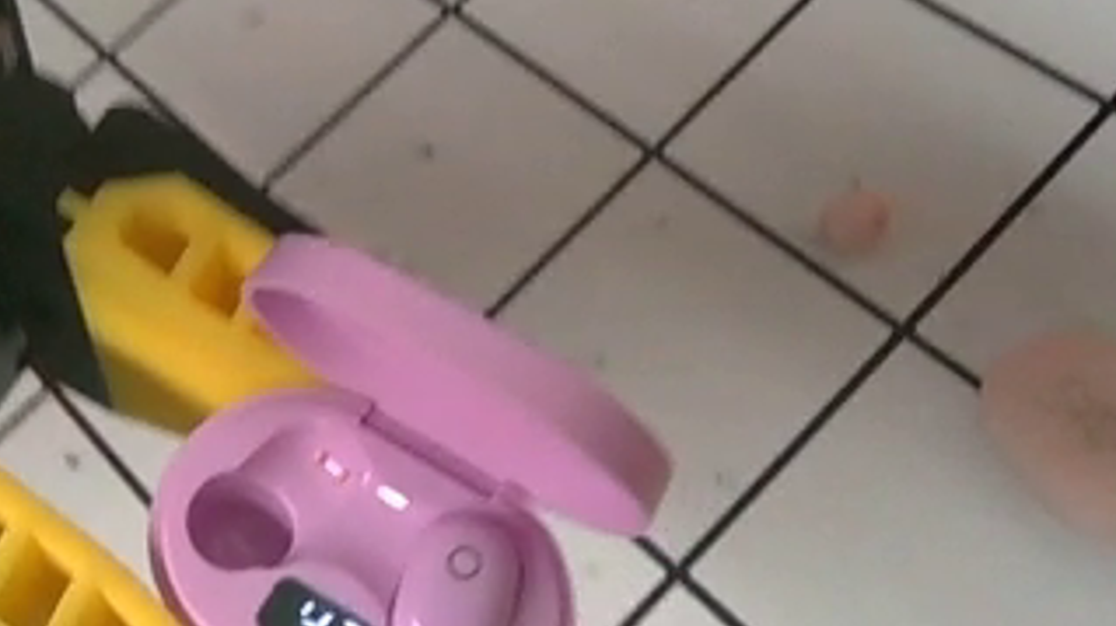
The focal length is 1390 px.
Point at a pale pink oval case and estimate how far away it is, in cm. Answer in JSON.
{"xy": [344, 540], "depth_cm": 18.4}
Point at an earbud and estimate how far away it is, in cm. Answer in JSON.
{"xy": [453, 610], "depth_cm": 17.2}
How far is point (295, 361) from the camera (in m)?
0.196
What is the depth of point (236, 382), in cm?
19.9
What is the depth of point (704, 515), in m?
0.403
